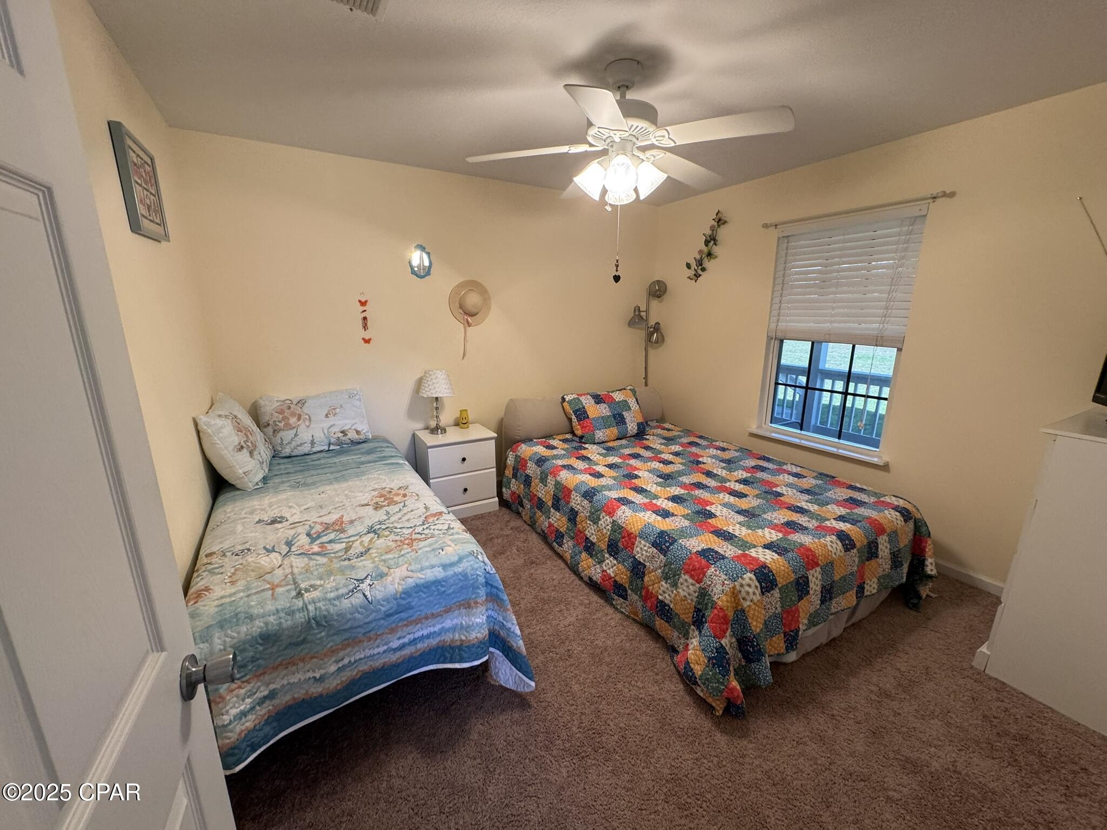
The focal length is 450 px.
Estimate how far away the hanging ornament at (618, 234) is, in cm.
196.2
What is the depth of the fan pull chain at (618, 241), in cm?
196.2
